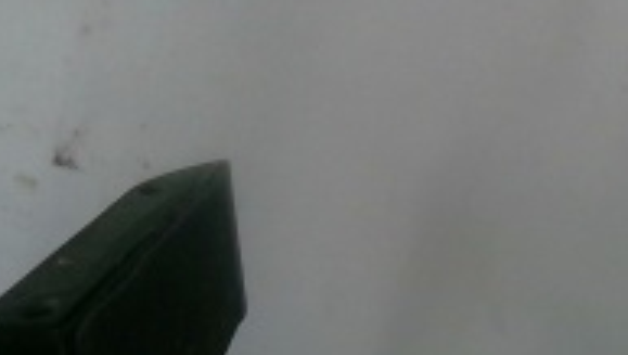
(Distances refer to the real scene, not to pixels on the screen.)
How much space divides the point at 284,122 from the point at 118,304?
150 millimetres

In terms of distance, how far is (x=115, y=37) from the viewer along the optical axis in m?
0.224

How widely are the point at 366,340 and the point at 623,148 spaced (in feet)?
0.327

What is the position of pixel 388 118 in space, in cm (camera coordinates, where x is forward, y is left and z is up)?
(21.1, -2.3, 1.8)

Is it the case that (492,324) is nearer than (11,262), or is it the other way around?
(492,324)

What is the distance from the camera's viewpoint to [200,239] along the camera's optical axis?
87 mm

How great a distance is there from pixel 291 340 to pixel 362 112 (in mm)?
76

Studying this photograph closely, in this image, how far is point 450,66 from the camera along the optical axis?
0.204 meters

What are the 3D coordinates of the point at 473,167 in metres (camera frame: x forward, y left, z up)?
(0.208, -0.048, 0.003)

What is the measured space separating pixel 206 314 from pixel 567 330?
0.157m

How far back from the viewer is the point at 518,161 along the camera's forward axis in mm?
205

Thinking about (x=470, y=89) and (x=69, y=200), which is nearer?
(x=470, y=89)

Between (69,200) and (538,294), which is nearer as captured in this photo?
(538,294)

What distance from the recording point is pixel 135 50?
0.732 feet

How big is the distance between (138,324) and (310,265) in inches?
6.00

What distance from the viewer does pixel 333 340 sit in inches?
8.96

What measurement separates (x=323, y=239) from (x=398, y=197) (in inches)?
1.05

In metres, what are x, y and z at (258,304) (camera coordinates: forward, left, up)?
(0.230, 0.016, -0.040)

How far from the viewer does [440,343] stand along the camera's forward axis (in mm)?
221

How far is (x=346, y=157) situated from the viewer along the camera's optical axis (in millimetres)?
216

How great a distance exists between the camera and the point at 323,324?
0.746ft
